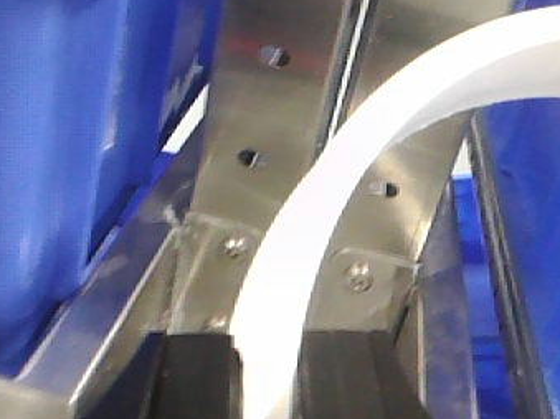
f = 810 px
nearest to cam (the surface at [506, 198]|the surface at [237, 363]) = surface at [237, 363]
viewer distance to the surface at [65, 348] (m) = 0.309
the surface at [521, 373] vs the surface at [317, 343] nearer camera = surface at [317, 343]
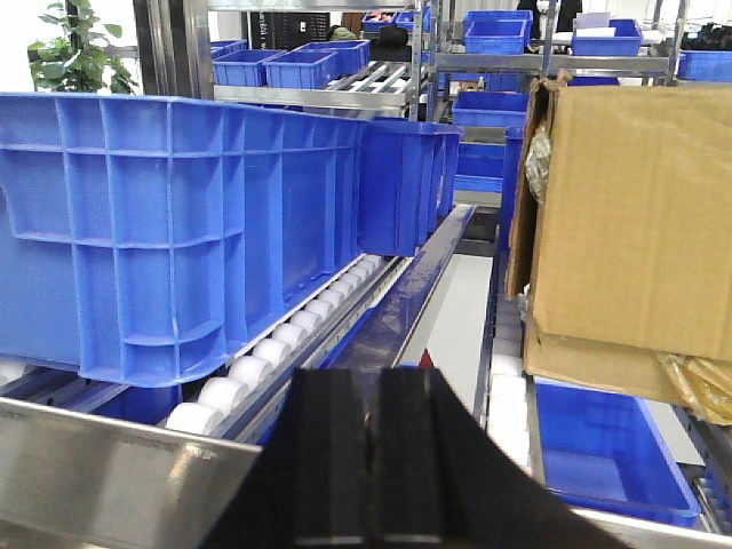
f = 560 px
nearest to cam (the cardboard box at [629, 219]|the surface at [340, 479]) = surface at [340, 479]
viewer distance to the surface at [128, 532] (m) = 0.289
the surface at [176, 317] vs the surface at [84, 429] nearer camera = surface at [84, 429]
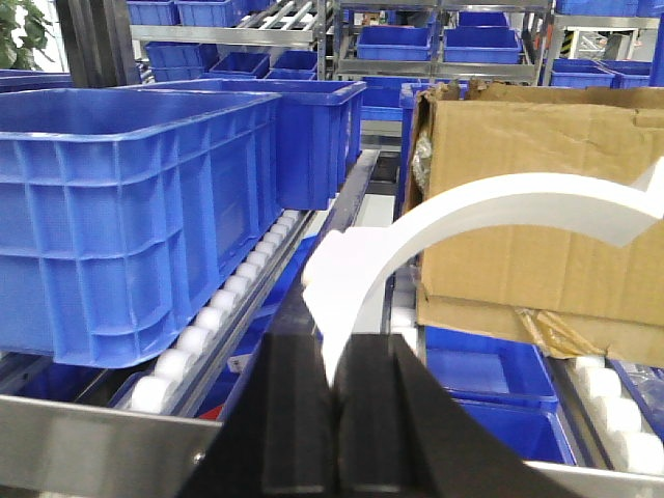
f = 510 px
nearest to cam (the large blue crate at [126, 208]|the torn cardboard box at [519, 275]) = large blue crate
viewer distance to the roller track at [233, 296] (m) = 0.559
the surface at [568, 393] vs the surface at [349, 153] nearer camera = surface at [568, 393]
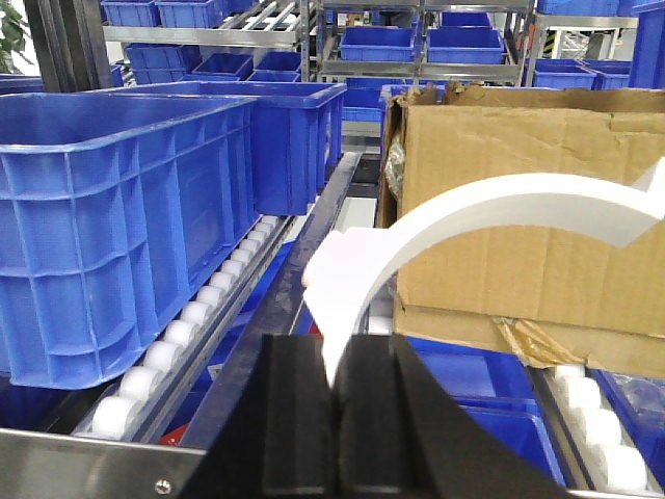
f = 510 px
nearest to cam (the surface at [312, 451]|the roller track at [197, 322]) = surface at [312, 451]
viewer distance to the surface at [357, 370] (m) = 0.096
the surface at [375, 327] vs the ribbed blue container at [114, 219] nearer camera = ribbed blue container at [114, 219]
